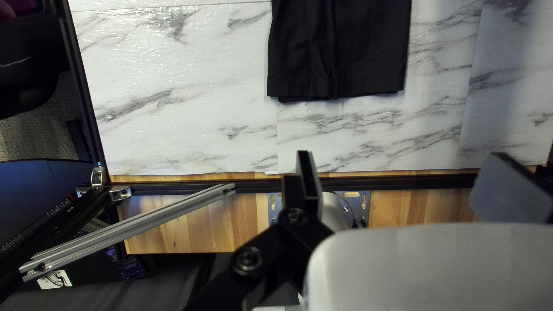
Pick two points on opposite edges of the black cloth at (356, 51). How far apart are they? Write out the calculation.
Actual span: about 20.8 cm
Opposite edges: (268, 51), (407, 51)
Span in the image = 407 - 268 = 139 px
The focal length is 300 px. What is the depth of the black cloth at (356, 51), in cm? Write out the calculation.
Distance from the camera = focal length * actual span / span in the image = 300 * 20.8 / 139 = 44.9 cm
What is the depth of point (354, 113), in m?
0.501
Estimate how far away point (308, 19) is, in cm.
44.9
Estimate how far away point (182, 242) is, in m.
0.603
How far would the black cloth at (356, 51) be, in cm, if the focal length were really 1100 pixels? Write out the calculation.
Distance from the camera = focal length * actual span / span in the image = 1100 * 20.8 / 139 = 164.6 cm
